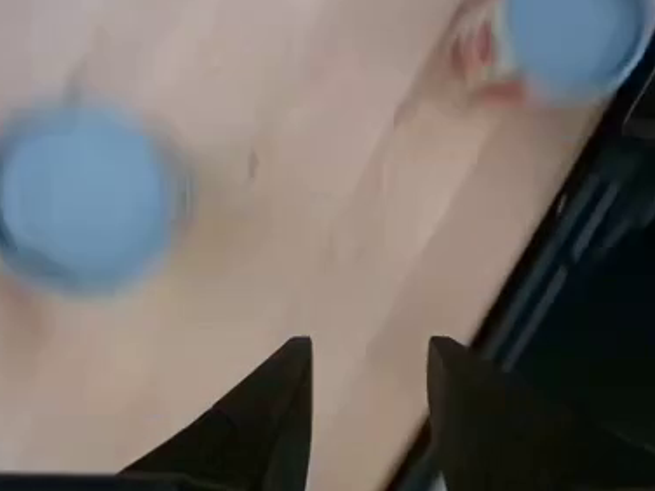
Relative to the camera, pixel x=79, y=46 sits at a depth of 25.3cm.
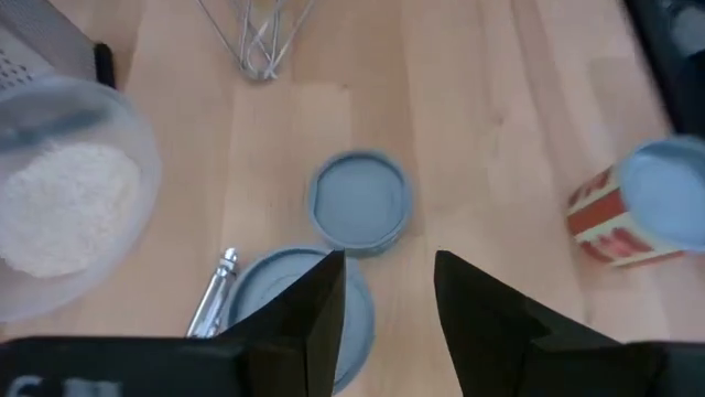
Relative to the camera, pixel x=403, y=296 sits at a depth of 22.9cm.
